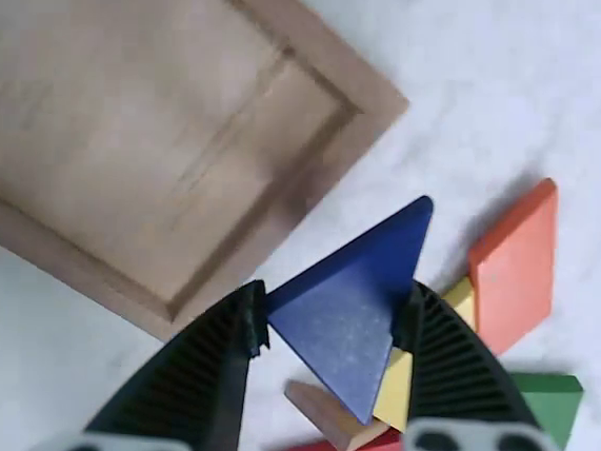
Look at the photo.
Question: The spot at column 557, row 298 is how far from the spot at column 373, row 192 in centimeters?
Answer: Estimated: 7.7 cm.

Question: please estimate depth for the spot at column 557, row 298
Report lengths in centimeters.
Answer: It's 16.4 cm away.

Question: How far does the camera sit from the spot at column 404, row 266 in centimeters?
Answer: Its depth is about 11.2 cm.

Question: Could you figure out which of the spot at column 373, row 192 and the spot at column 195, row 378 is farther away?
Answer: I'd go with the spot at column 373, row 192.

